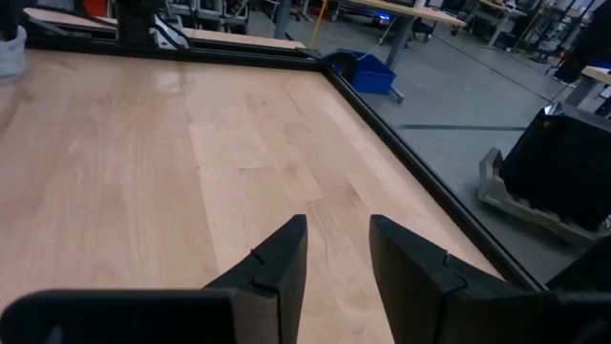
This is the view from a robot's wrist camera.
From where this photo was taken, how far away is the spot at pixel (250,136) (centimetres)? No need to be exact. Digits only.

44

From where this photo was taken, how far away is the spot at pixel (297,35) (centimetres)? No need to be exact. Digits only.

329

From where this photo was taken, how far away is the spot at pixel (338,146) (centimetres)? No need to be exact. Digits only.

47

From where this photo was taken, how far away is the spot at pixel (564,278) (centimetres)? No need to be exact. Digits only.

130

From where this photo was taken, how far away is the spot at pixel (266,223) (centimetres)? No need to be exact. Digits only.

33

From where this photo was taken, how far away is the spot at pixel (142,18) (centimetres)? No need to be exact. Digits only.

51

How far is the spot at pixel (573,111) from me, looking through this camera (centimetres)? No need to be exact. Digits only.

161

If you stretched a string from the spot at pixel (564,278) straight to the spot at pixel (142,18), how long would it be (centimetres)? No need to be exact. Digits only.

173

